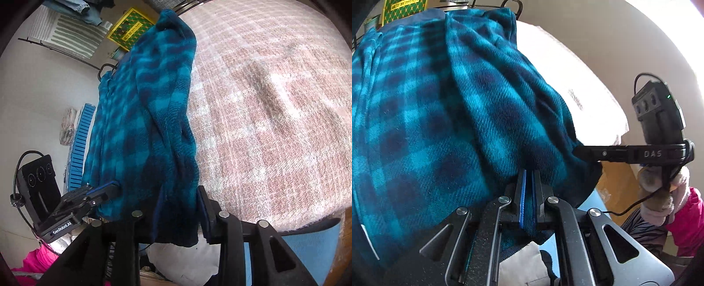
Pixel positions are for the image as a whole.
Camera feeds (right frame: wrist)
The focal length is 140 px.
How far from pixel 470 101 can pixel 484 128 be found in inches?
1.41

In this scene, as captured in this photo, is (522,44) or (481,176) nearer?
(481,176)

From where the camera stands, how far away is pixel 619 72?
2.343 ft

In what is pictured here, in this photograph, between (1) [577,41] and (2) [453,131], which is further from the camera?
(1) [577,41]

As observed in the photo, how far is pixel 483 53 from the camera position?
16.0 centimetres

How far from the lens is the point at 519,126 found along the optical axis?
13.2cm

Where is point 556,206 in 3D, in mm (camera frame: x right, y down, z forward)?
(16, 39, 70)

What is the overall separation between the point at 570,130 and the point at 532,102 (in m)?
0.06

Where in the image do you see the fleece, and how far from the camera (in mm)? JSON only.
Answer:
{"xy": [444, 114], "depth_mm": 127}

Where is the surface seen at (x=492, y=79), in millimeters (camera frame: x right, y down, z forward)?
(-44, -70, 145)

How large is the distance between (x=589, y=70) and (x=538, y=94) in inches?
16.95

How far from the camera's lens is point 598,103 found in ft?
1.03

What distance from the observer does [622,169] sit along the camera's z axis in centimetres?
79.5

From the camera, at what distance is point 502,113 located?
0.435ft

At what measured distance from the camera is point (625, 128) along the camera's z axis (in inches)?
14.77

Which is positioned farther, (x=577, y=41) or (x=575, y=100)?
(x=577, y=41)

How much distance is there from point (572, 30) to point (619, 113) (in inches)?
35.72

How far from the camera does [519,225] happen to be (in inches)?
2.47
